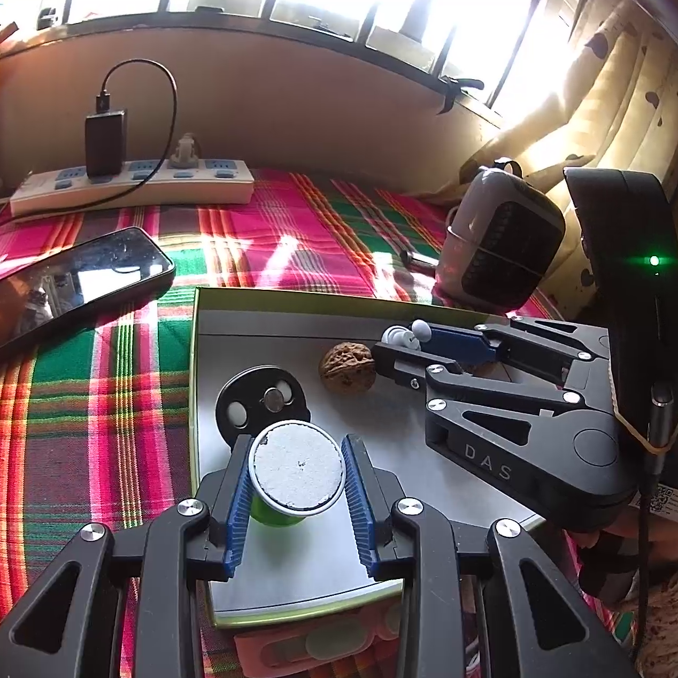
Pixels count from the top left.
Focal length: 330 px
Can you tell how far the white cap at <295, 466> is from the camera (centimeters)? 10.3
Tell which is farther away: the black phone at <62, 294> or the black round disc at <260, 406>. black phone
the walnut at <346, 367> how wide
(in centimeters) 3.0
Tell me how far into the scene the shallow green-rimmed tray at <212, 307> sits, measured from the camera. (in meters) 0.167
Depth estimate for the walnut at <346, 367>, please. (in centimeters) 16.4
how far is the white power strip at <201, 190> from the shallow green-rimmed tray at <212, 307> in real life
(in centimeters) 17.9
